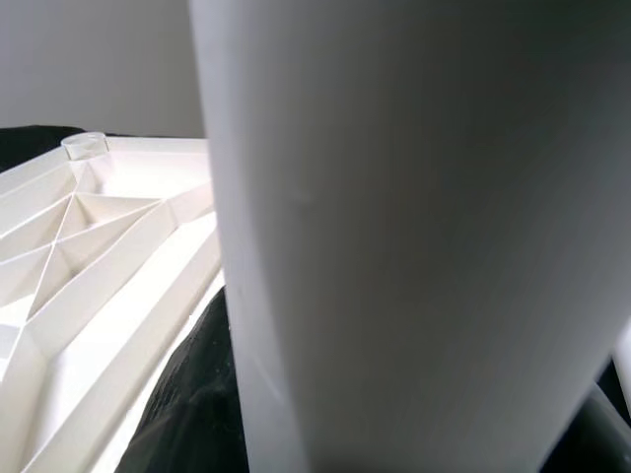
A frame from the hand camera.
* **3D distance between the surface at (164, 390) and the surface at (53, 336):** 22.9 centimeters
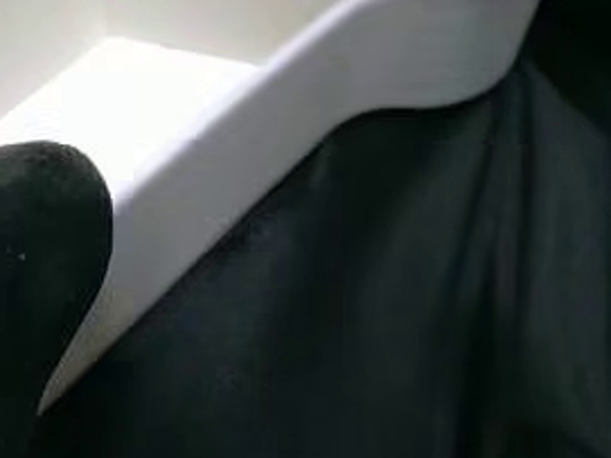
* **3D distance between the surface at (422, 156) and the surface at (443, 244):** 2.1 centimeters
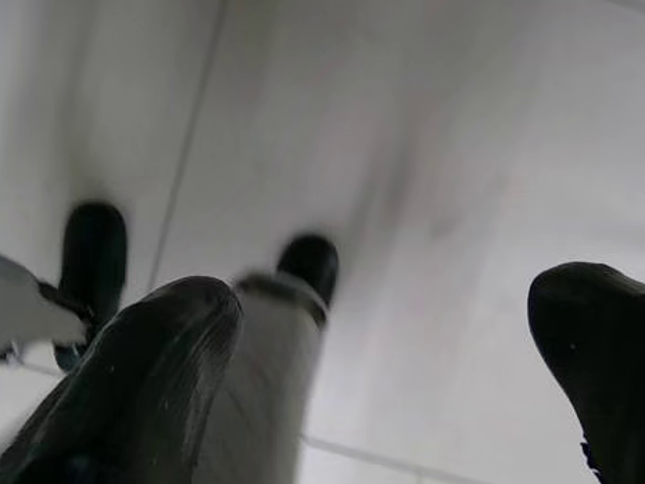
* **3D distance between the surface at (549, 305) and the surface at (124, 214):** 57.4 centimeters
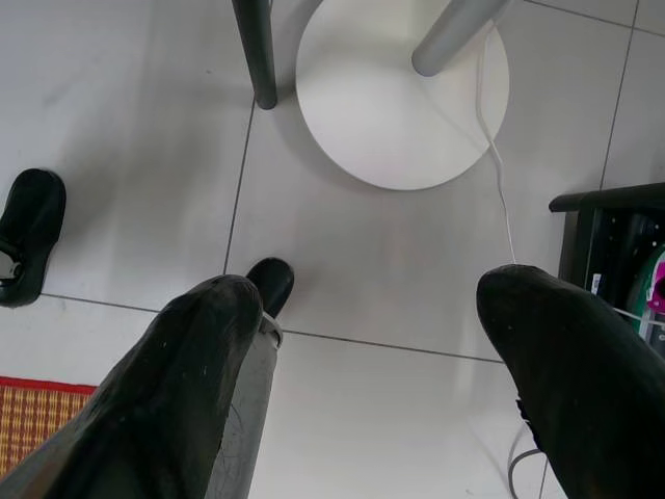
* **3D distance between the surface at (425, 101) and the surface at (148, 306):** 50.9 centimeters
